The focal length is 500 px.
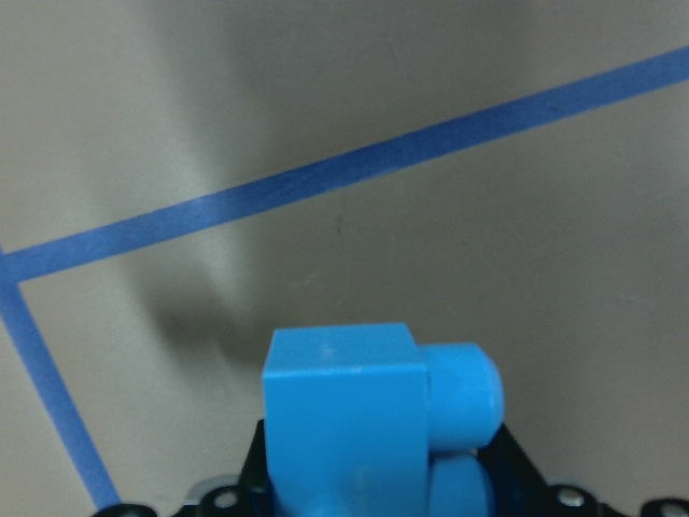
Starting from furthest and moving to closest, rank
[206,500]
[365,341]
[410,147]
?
[410,147] > [365,341] > [206,500]

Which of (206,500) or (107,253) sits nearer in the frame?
(206,500)

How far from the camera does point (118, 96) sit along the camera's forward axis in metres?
0.151

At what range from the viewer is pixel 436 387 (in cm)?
13.2

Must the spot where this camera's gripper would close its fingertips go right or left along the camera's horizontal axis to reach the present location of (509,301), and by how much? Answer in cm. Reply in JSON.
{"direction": "right", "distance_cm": 4.5}

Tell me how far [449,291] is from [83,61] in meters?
0.136

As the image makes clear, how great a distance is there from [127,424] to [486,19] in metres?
0.180

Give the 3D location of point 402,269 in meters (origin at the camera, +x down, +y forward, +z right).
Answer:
(0.003, 0.170, 0.019)

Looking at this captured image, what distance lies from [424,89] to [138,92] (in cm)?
8.8

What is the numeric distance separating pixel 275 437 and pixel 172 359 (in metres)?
0.067

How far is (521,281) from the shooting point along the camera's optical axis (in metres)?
0.174

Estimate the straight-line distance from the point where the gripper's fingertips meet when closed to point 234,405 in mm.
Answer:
56

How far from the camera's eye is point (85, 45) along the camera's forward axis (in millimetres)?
147

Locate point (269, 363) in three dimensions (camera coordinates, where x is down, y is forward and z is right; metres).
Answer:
(0.026, 0.126, -0.020)

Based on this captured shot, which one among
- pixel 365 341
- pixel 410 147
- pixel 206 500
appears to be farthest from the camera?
pixel 410 147

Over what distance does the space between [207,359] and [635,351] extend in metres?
0.155

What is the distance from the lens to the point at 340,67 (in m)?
0.153

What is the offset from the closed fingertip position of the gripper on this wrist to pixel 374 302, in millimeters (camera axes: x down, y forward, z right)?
(-43, 12, -3)

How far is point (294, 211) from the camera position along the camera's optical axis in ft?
0.534

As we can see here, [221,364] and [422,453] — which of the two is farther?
[221,364]

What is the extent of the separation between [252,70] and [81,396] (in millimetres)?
125

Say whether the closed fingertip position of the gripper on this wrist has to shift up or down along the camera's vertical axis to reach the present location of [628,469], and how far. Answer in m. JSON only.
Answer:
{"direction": "down", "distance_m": 0.025}

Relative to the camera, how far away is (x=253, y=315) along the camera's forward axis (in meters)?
0.171

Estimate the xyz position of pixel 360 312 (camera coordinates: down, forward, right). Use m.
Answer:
(0.018, 0.173, 0.004)

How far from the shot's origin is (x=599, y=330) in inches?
7.11

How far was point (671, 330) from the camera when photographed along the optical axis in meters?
0.183

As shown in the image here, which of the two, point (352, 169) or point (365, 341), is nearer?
point (365, 341)
